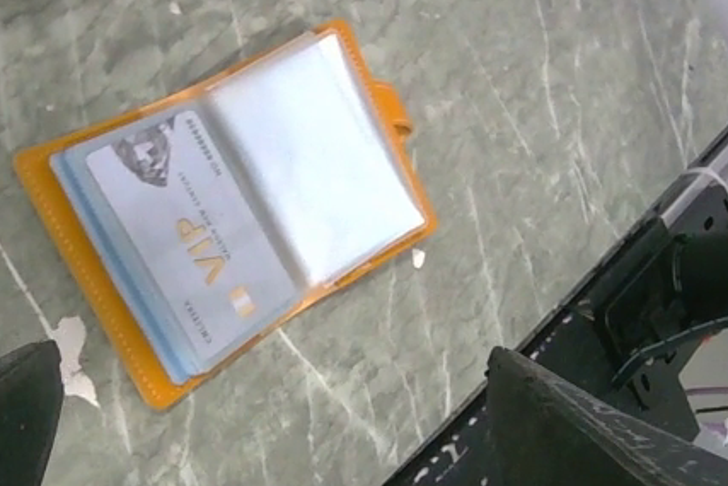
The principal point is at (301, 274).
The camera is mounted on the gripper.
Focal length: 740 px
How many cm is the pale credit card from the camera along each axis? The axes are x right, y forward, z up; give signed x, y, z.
-5.1, 27.8, 3.5
